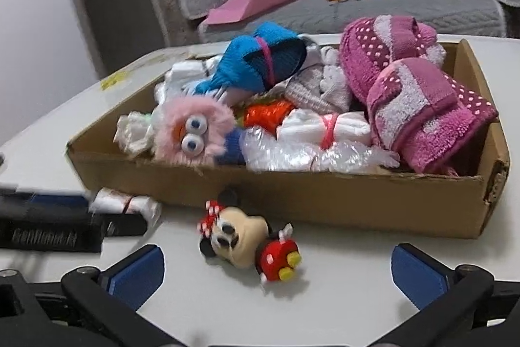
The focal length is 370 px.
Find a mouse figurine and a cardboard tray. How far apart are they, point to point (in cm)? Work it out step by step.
Mouse figurine: pixel (235, 237), depth ≈ 18.7 cm
Cardboard tray: pixel (422, 204), depth ≈ 17.1 cm
Difference in the image plane ≈ 9.6 cm
Depth difference = 18.7 − 17.1 = 1.6 cm
Distance = √(difference in the image plane² + depth difference²) = √(9.6² + 1.6²) = 9.7 cm
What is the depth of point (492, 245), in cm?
17.3
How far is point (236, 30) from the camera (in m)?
1.336
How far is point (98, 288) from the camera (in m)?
0.080
